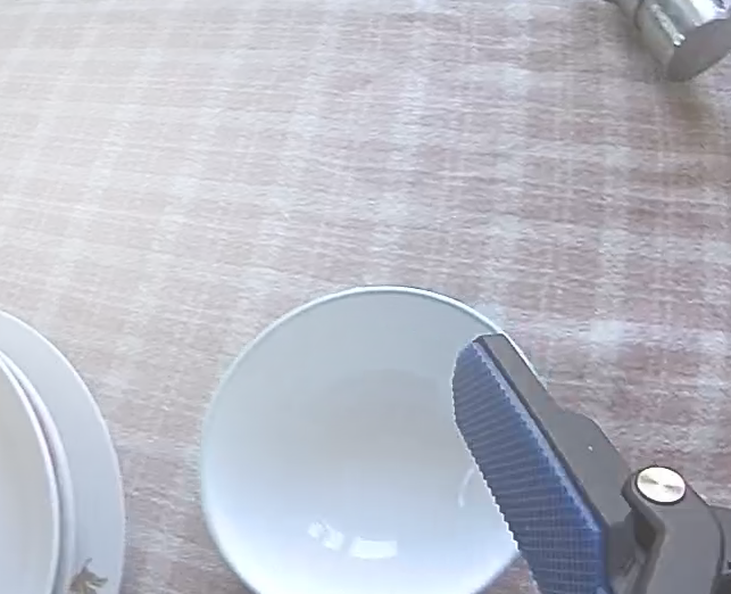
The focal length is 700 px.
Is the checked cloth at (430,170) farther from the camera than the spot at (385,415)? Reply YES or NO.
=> YES.
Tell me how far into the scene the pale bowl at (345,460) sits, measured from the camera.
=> 249 mm.
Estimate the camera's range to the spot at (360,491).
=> 245 mm.
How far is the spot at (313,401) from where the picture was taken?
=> 244 mm.
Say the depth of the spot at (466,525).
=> 223 mm.
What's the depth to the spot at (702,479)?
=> 252 mm.
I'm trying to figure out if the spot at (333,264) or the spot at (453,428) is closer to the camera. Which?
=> The spot at (453,428).
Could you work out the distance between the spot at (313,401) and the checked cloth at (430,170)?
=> 121 mm.
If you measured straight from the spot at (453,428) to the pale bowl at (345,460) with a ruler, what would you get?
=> 40 mm.
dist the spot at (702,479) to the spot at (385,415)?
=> 132 mm.
